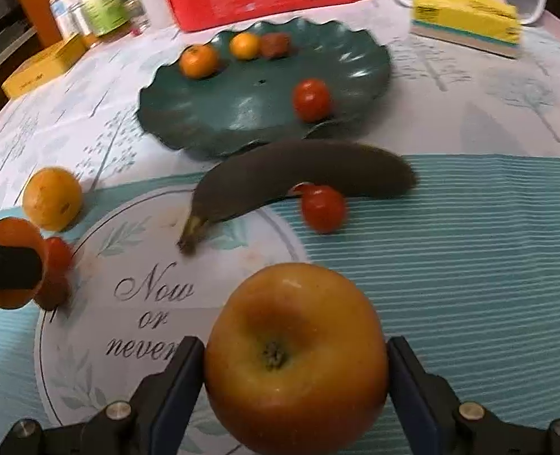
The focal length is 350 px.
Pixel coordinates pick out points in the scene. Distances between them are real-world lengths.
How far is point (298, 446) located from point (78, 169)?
0.325 m

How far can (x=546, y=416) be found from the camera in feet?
0.385

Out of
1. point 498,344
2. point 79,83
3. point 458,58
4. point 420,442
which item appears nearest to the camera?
point 420,442

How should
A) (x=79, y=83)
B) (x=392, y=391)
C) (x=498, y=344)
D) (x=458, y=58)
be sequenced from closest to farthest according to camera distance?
(x=392, y=391)
(x=498, y=344)
(x=458, y=58)
(x=79, y=83)

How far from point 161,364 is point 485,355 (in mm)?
176

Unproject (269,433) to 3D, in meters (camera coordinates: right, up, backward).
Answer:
(-0.003, -0.057, -0.084)

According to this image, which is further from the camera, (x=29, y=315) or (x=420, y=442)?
(x=29, y=315)

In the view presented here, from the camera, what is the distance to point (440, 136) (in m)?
0.241

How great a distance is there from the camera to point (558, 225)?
0.179 m

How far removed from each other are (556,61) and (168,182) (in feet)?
1.567

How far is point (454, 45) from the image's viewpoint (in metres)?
0.330

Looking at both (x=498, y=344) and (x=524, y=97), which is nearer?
(x=498, y=344)

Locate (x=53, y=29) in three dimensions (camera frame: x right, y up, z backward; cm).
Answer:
(-53.4, 47.7, -58.3)

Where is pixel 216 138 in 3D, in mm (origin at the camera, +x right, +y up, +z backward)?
(-50, 71, -263)

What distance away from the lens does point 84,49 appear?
0.561 m

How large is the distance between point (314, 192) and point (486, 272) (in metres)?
0.111

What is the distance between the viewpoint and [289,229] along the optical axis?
213 mm

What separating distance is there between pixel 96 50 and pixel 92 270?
0.549m

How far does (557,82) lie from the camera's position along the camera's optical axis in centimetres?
27.2

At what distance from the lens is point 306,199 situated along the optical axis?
0.647 feet

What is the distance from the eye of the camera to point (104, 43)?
55.4 cm

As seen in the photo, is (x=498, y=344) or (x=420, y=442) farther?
(x=498, y=344)

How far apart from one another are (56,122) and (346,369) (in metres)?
0.480
